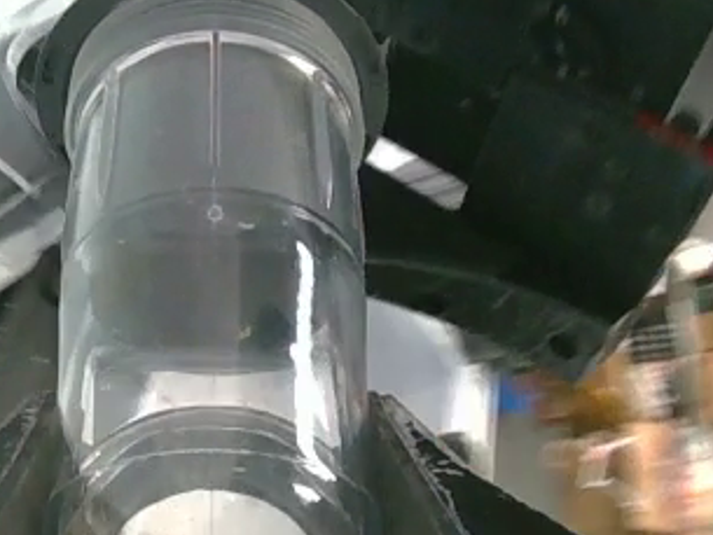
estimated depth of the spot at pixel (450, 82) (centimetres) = 22.4
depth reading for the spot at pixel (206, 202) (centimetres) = 14.0
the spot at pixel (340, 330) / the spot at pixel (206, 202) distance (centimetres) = 2.8
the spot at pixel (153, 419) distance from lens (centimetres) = 11.9
